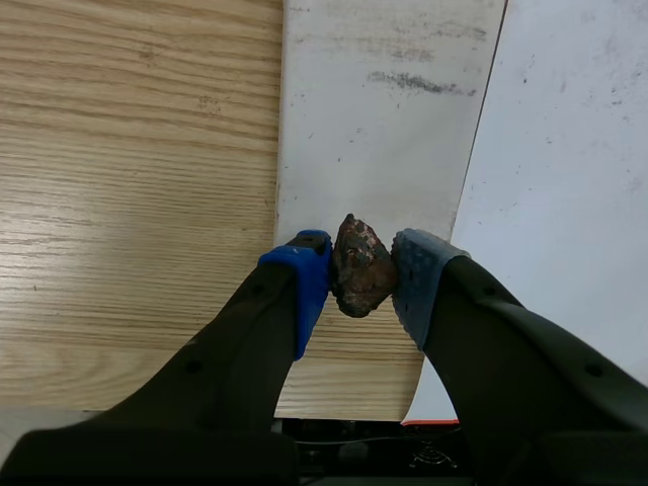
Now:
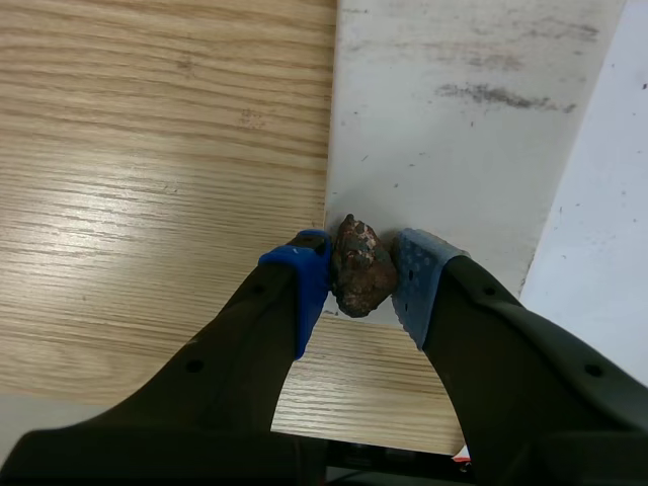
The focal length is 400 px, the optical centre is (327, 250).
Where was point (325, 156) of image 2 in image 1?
[276, 138]
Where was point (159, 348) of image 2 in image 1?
[115, 337]
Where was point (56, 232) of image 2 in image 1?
[7, 219]
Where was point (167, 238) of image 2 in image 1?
[126, 220]
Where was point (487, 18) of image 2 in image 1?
[404, 19]
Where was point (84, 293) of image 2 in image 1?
[36, 282]
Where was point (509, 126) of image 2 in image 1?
[427, 107]
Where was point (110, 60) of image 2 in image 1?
[73, 48]
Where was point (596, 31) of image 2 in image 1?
[485, 33]
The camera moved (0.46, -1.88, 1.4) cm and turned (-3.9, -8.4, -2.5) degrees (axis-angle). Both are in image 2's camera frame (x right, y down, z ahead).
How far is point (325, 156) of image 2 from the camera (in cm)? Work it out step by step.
Match in image 1: (276, 138)
Lens distortion: small
Without the rotation = (276, 138) rotated by (3.9, 8.4, 2.5) degrees = (340, 108)
Disparity in y = 108 - 156 = -48 px
Pixels from centre = 108 - 250 = -142 px
Depth = (focal length × move down - pixels from centre × move ahead) / disparity = (400 × (-1.88) - (-142) × 1.4) / (-48) = (-752 - (-198.8)) / (-48) = -553.2 / (-48) = 11.5 cm
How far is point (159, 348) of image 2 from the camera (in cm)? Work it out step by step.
Match in image 1: (115, 337)
Lens distortion: small
Without the rotation = (115, 337) rotated by (3.9, 8.4, 2.5) degrees = (184, 297)
Disparity in y = 297 - 348 = -51 px
Pixels from centre = 297 - 250 = 47 px
Depth = (focal length × move down - pixels from centre × move ahead) / disparity = (400 × (-1.88) - 47 × 1.4) / (-51) = (-752 - 65.8) / (-51) = -817.8 / (-51) = 16.0 cm
